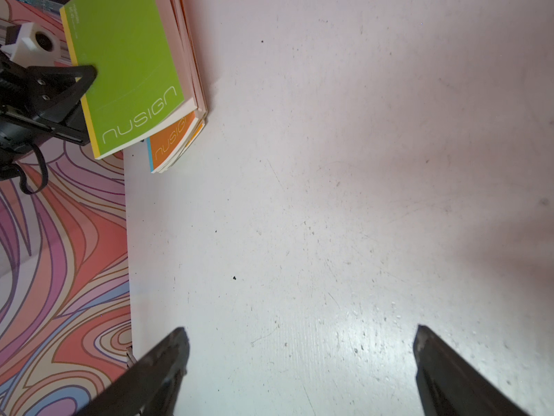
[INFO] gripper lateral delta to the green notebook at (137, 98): left: 206 millimetres
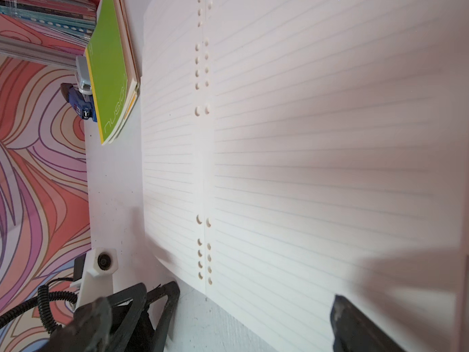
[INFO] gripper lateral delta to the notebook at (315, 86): right: 46 millimetres
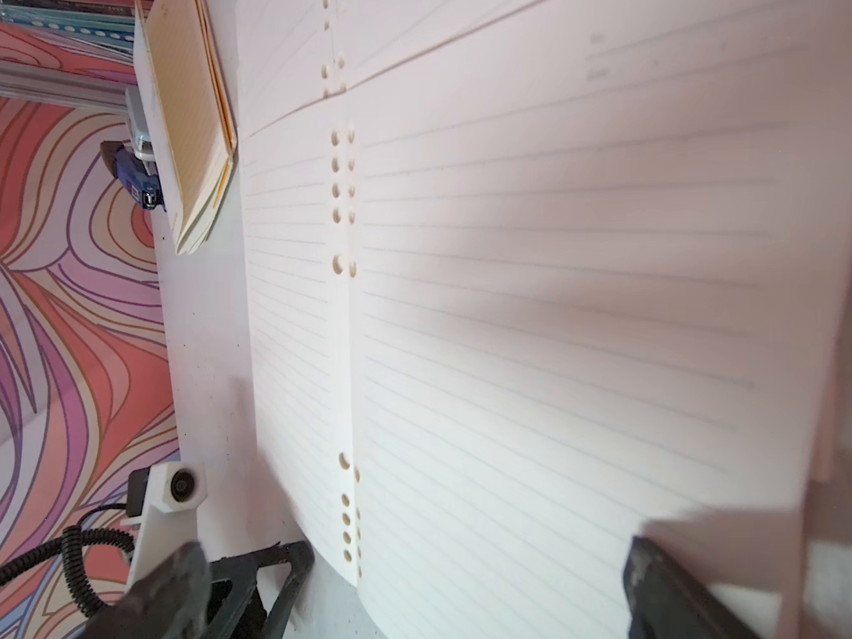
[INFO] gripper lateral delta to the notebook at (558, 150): right: 32 millimetres
